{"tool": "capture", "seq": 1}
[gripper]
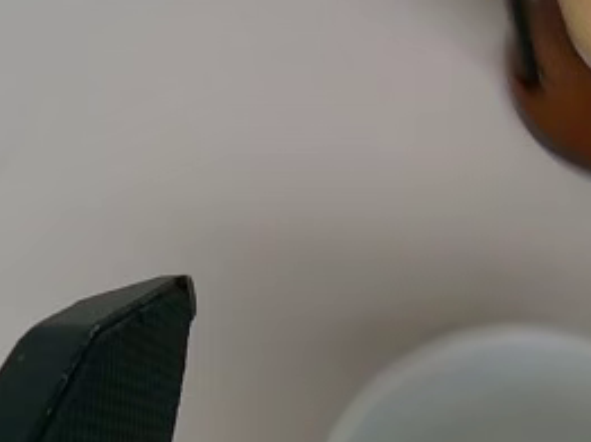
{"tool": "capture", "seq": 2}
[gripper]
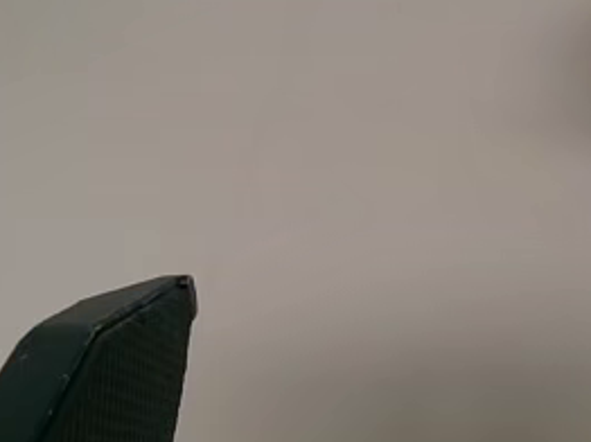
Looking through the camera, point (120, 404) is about 8.3 cm away.
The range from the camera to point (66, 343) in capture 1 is 8.0 cm.
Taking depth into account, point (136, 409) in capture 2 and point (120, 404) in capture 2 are 0.4 cm apart.
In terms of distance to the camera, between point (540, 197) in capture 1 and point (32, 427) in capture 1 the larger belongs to point (540, 197) in capture 1.
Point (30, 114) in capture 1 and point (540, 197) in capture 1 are 20.5 cm apart.
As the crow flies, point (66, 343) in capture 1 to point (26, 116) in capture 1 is 30.1 cm.
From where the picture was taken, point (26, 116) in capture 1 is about 36.3 cm away.
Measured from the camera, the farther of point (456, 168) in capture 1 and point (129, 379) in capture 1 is point (456, 168) in capture 1.
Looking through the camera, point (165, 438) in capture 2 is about 9.7 cm away.
